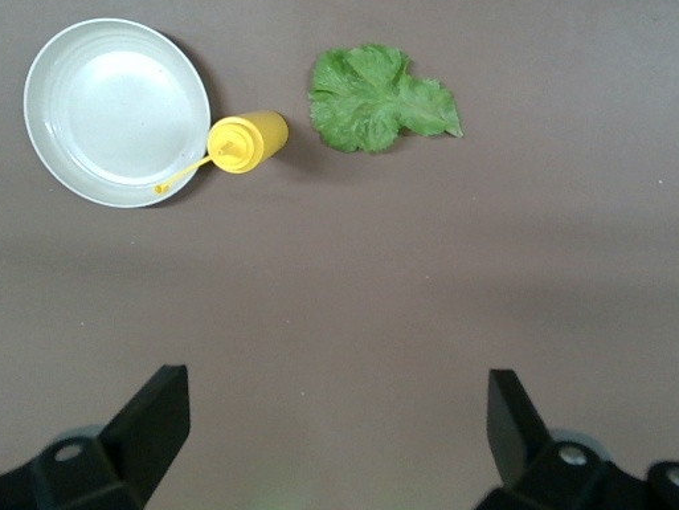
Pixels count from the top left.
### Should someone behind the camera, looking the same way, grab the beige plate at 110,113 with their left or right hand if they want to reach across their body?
right

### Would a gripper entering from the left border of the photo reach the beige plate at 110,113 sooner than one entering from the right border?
yes

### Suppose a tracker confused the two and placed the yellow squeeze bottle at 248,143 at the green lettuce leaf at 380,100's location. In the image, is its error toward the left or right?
right

